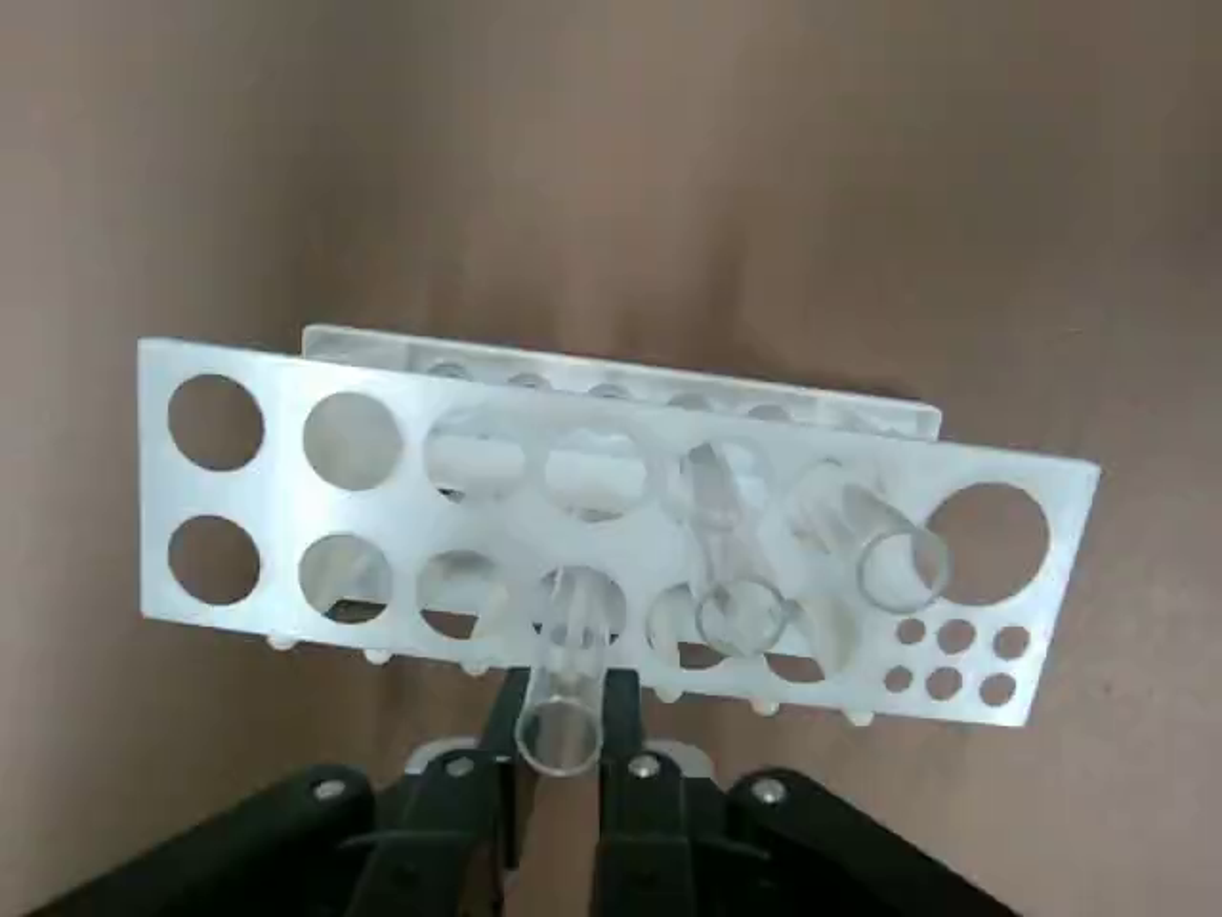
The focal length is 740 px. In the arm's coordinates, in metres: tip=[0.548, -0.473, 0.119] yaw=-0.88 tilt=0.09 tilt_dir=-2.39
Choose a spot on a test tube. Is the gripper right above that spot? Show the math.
Test tube: pixel (558, 734)
Spot straight below the gripper: (575, 708)
Offset right in the picture ≈ -0.002 m
Offset up in the picture ≈ 0.009 m, after correcting for the viewing angle (in raw pixels, the point is below the landing spot)
Picture right, in the arm's axes = (cos(yaw), sin(yaw)) = (cos(-0.88), sin(-0.88)) = (0.637, -0.771)
Picture up, in the arm's axes = (-sin(yaw), cos(yaw)) = (0.771, 0.637)
Move = offset right * picture right + offset up * picture up = -0.002 * (0.637, -0.771) + 0.009 * (0.771, 0.637) = (0.006, 0.007) m
New position = tip + move = (0.548, -0.473) + (0.006, 0.007) = (0.554, -0.466) m
Length of the move = sqrt(0.006^2 + 0.007^2) = 0.009 m
Lined up (within 0.02 m)? 0.009 < 0.02, so yes
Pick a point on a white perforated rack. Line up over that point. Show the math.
White perforated rack: pixel (482, 453)
Spot straight below the gripper: (575, 708)
Offset right in the picture ≈ -0.024 m
Offset up in the picture ≈ 0.048 m
Picture right, in the arm's axes = (cos(yaw), sin(yaw)) = (cos(-0.88), sin(-0.88)) = (0.637, -0.771)
Picture up, in the arm's axes = (-sin(yaw), cos(yaw)) = (0.771, 0.637)
Move = offset right * picture right + offset up * picture up = -0.024 * (0.637, -0.771) + 0.048 * (0.771, 0.637) = (0.022, 0.049) m
New position = tip + move = (0.548, -0.473) + (0.022, 0.049) = (0.570, -0.424) m
Length of the move = sqrt(0.022^2 + 0.049^2) = 0.054 m
Already lined up (within 0.02 m)? 0.054 >= 0.02, so no
